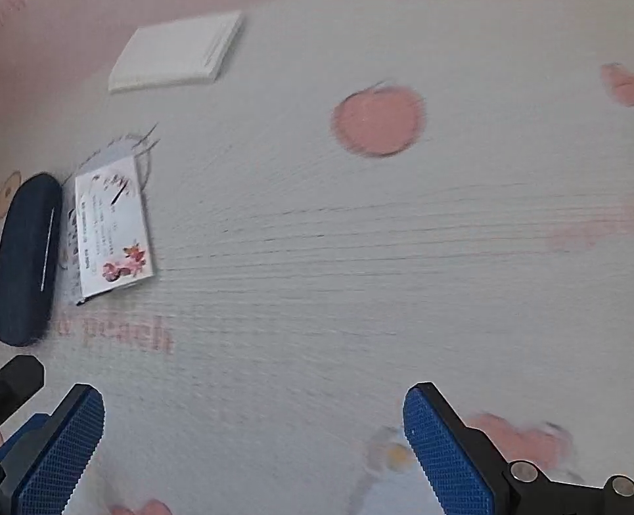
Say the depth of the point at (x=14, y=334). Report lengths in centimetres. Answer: 25 cm
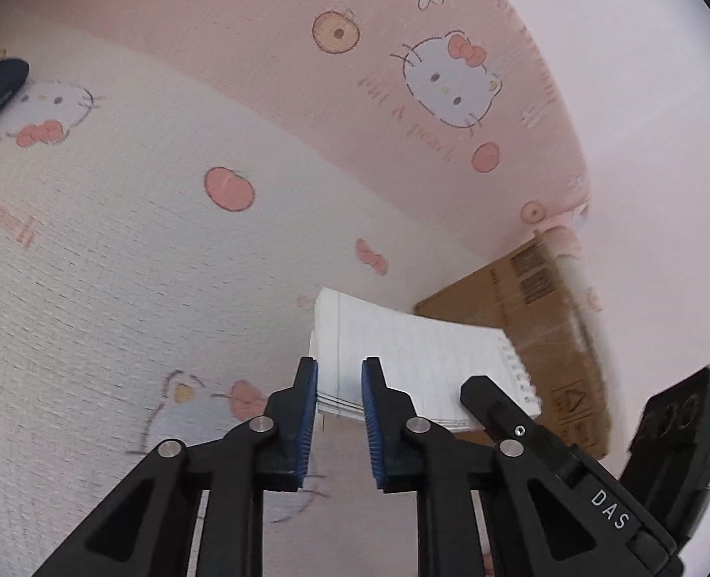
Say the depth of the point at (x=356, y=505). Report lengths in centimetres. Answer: 21 cm
